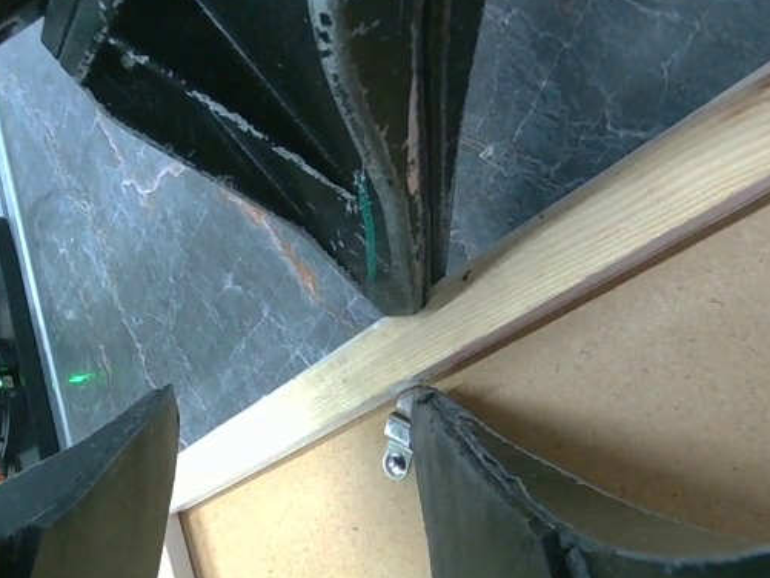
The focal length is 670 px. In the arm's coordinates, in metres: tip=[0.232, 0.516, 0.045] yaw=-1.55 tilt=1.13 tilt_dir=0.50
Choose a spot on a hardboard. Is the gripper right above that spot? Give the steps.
Hardboard: at (735, 389)
Going straight down, the gripper lands at: (338, 398)
Gap right in the image ≈ 0.081 m
Gap up in the image ≈ 0.004 m
Image right, in the arm's axes = (cos(yaw), sin(yaw)) = (cos(-1.55), sin(-1.55)) = (0.021, -1.000)
Image up, in the arm's axes = (-sin(yaw), cos(yaw)) = (1.000, 0.021)
Move = gap right × image right + gap up × image up = 0.081 × (0.021, -1.000) + 0.004 × (1.000, 0.021) = (0.006, -0.081) m
New position = tip + move = (0.232, 0.516) + (0.006, -0.081) = (0.238, 0.435) m
Length of the move = √(0.006² + (-0.081)²) = 0.081 m
Lined up (within 0.02 m)? 0.081 ≥ 0.02, so no
